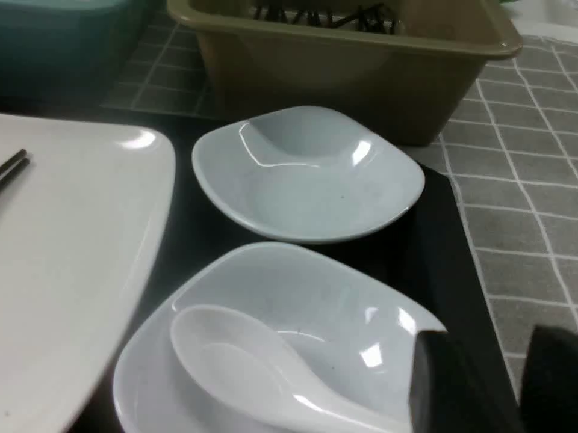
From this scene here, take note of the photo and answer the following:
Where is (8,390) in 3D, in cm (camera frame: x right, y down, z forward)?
(-11.5, 7.1, 22.4)

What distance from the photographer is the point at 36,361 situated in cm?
23.5

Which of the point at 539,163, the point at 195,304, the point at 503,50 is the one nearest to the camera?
the point at 195,304

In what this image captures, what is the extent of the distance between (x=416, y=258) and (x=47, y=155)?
23.0 centimetres

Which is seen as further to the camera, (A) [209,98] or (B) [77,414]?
(A) [209,98]

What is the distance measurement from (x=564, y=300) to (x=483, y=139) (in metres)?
0.17

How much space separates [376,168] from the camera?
13.59 inches

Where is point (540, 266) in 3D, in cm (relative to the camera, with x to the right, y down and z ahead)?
(14.9, 2.9, 32.2)

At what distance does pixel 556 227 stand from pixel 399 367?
18.0cm

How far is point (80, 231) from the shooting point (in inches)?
11.64

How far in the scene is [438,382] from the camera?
90 mm

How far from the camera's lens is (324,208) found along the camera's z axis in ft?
1.08

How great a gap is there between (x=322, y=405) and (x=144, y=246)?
12.2 cm

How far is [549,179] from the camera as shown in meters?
0.39

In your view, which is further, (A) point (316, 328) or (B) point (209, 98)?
(B) point (209, 98)

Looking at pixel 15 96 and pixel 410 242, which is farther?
pixel 15 96

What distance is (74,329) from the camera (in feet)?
0.81

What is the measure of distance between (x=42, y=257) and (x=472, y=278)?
0.22 metres

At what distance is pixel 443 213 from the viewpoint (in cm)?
30.4

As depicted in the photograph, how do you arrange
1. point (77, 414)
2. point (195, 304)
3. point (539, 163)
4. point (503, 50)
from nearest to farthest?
point (77, 414), point (195, 304), point (503, 50), point (539, 163)

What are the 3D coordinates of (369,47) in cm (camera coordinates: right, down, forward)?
(4.8, -10.2, 33.1)

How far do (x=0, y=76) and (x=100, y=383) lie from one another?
265 mm

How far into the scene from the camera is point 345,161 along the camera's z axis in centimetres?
36.0
